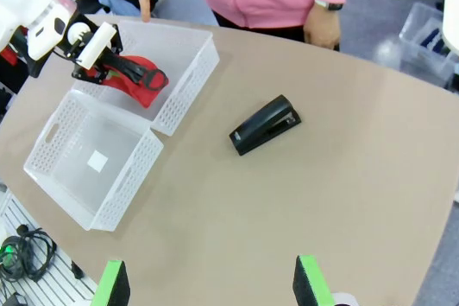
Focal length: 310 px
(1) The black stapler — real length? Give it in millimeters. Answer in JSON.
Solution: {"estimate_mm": 111}
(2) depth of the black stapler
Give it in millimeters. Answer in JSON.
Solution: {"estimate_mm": 471}
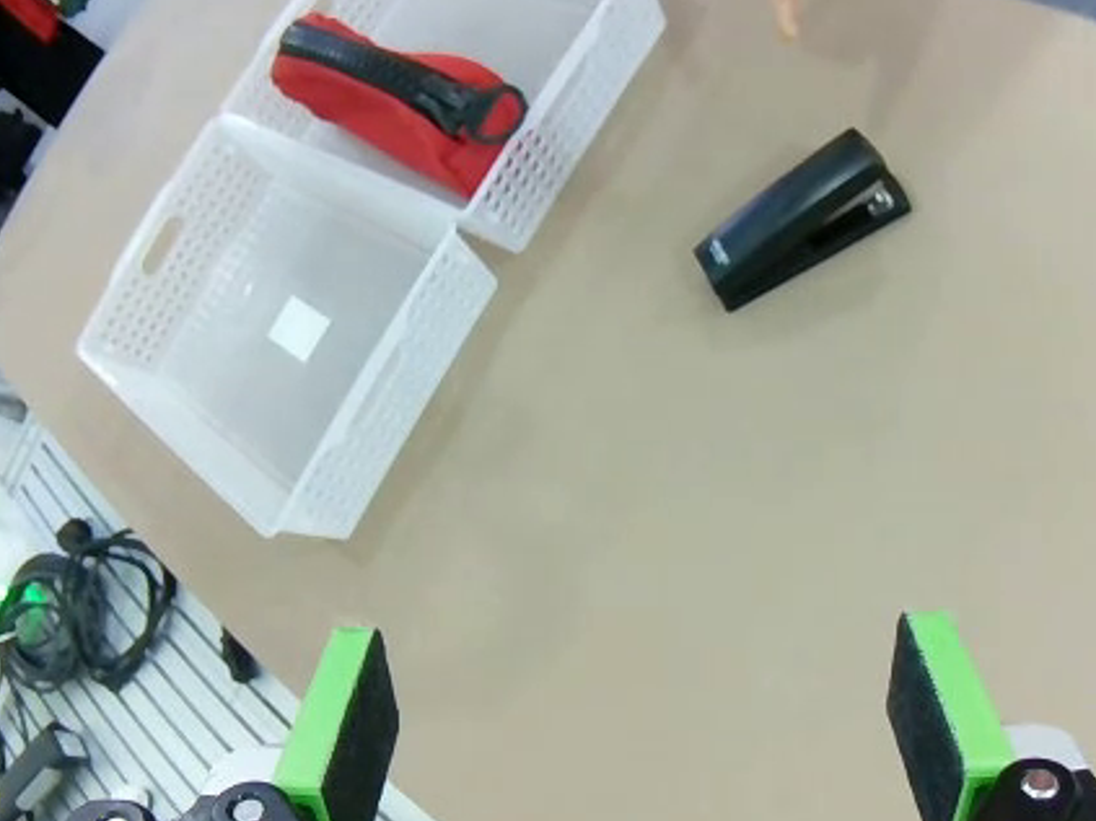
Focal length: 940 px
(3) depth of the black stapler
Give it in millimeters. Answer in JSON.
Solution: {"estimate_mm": 471}
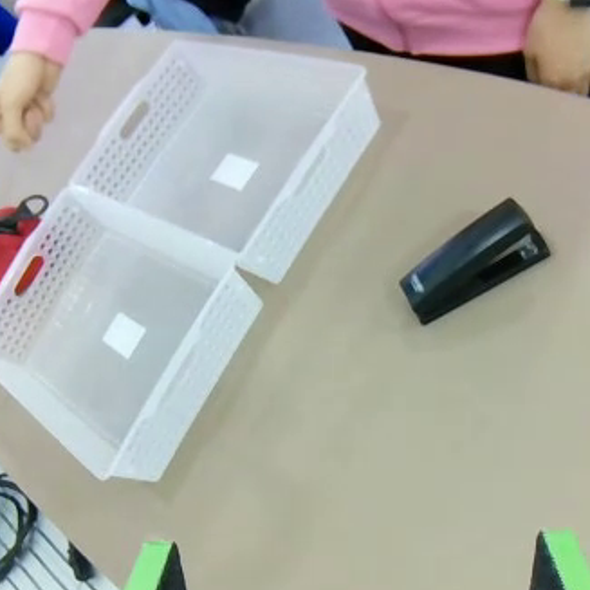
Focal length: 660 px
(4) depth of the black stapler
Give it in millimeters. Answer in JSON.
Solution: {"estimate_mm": 474}
